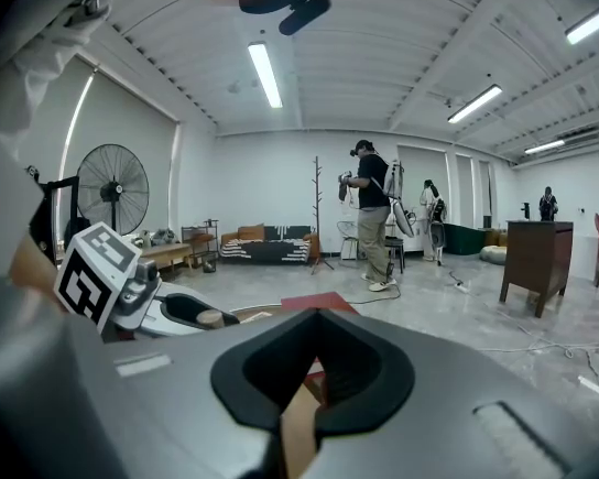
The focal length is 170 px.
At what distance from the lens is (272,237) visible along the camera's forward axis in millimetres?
3326

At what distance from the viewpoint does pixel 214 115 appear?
8.770 ft

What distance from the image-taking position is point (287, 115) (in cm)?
281.6

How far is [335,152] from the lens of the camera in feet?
10.102

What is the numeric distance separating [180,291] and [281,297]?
1.568 meters

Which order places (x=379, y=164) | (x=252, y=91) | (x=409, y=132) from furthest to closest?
(x=409, y=132)
(x=252, y=91)
(x=379, y=164)

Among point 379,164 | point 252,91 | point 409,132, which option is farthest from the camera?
point 409,132

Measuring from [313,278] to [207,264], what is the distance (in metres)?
1.613

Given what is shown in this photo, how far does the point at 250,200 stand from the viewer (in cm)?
335.5

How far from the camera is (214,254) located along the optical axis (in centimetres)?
309.4

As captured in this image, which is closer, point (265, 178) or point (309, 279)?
point (309, 279)

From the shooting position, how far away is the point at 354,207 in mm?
3001

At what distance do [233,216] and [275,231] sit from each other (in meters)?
0.968

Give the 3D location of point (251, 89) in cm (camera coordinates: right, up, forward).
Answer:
(-83.6, 236.9, 207.2)

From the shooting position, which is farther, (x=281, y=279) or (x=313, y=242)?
(x=313, y=242)

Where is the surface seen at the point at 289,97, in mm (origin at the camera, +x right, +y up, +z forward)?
(-237, 2387, 2280)

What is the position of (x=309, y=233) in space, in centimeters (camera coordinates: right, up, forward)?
(20.2, 10.7, 324.0)

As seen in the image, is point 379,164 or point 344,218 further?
point 344,218

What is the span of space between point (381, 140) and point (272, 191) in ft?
8.492

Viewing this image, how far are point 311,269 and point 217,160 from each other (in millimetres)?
3047

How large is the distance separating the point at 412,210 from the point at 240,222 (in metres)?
3.662

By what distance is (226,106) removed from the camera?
2.444 meters

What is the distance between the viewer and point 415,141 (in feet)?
9.550
